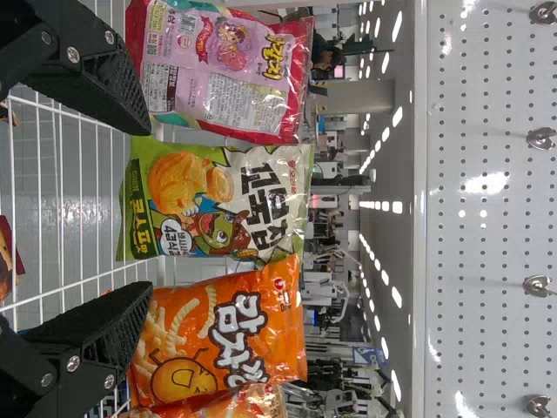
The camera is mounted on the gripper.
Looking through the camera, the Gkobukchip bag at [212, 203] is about 16.0in away.
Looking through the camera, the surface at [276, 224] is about 16.8in away.
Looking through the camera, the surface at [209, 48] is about 15.6in away.
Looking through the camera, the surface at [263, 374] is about 16.5in away.
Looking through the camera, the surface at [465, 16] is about 16.0in away.
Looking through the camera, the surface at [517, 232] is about 15.8in away.
